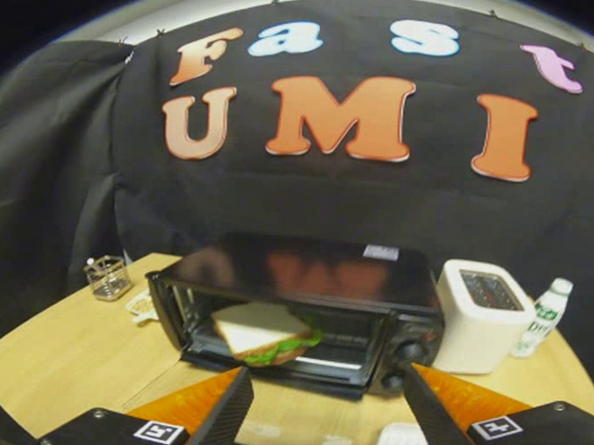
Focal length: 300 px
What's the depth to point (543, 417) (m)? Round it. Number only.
0.05

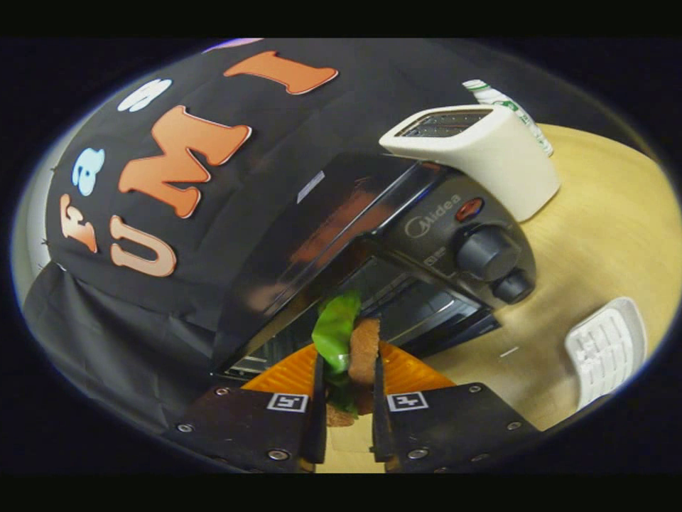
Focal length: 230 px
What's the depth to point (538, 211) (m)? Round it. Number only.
0.19

